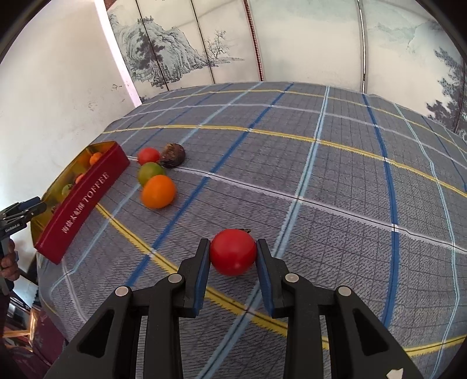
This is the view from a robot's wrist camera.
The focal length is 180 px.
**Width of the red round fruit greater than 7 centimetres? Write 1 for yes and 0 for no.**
0

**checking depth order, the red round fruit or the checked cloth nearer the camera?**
The red round fruit

